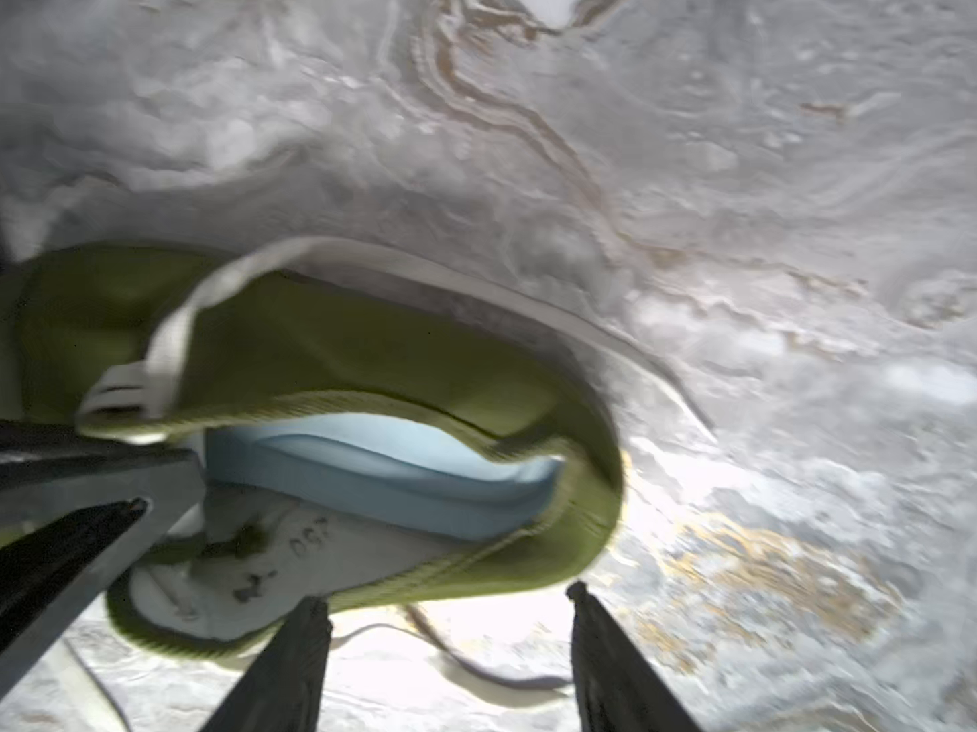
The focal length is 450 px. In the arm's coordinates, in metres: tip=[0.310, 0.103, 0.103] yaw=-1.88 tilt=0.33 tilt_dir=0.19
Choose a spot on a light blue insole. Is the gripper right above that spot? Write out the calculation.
Light blue insole: pixel (406, 458)
Where the gripper would land: (491, 455)
Error right in the image ≈ -0.034 m
Error up in the image ≈ -0.001 m
Image right, in the arm's axes = (cos(yaw), sin(yaw)) = (cos(-1.88), sin(-1.88)) = (-0.304, -0.953)
Image up, in the arm's axes = (-sin(yaw), cos(yaw)) = (0.953, -0.304)
Move = error right · image right + error up · image up = -0.034 · (-0.304, -0.953) + (-0.001) · (0.953, -0.304) = (0.009, 0.033) m
New position = tip + move = (0.310, 0.103) + (0.009, 0.033) = (0.319, 0.136) m
Distance to move = √(0.009² + 0.033²) = 0.034 m
Lined up (within 0.02 m)? 0.034 ≥ 0.02, so no
